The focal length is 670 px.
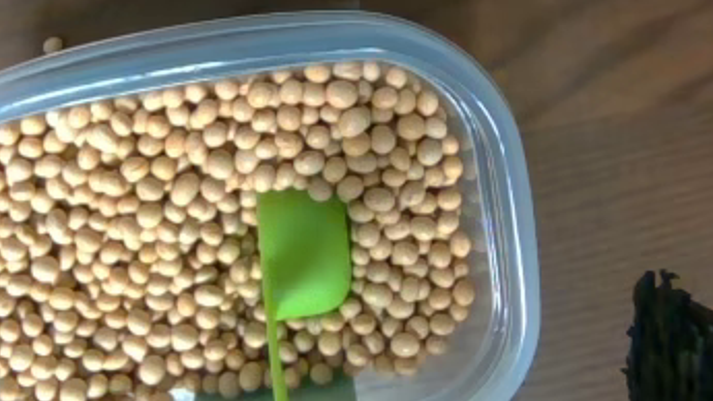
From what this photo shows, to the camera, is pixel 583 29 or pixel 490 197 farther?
pixel 583 29

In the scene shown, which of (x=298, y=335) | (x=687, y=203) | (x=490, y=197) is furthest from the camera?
(x=687, y=203)

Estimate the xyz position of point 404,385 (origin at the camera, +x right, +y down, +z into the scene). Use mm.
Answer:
(12, 51, 195)

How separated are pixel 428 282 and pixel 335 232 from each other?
33 millimetres

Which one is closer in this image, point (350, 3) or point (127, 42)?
point (127, 42)

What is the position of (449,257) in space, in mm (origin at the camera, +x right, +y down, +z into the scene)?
(25, 15, 191)

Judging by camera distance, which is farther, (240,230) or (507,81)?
(507,81)

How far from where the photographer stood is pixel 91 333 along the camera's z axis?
0.616 feet

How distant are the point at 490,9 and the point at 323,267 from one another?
10.4 cm

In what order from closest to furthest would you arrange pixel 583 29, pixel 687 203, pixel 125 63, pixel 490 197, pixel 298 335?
1. pixel 125 63
2. pixel 490 197
3. pixel 298 335
4. pixel 583 29
5. pixel 687 203

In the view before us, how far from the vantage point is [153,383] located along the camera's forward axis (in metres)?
0.20

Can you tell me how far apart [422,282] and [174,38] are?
9.5 cm

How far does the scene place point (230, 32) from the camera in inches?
5.94

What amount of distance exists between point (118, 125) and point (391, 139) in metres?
0.07

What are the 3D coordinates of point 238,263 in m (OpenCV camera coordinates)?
(-0.033, 0.017, 0.186)

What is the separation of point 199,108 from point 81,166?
3.6 centimetres

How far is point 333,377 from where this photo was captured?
201 millimetres

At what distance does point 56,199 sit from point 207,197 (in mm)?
41

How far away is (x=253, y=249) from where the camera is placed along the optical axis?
7.29 inches

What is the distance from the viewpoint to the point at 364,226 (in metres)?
0.18

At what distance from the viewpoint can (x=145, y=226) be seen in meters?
0.18

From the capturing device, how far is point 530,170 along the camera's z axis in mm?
240

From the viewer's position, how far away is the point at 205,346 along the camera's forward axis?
0.20 m
